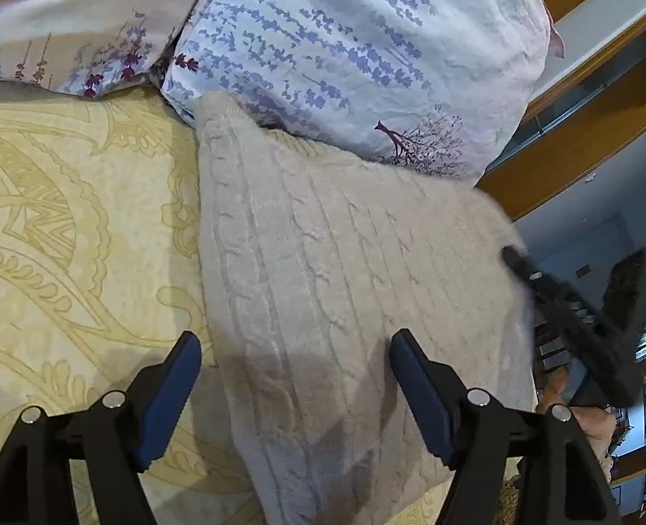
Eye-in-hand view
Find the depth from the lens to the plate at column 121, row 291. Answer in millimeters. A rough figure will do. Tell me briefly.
I can't see the plate here.

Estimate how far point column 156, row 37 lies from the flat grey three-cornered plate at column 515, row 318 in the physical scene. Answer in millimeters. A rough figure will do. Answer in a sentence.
I can't answer that: there isn't a flat grey three-cornered plate in the photo.

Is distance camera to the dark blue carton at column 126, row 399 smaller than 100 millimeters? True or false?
This photo doesn't show any dark blue carton.

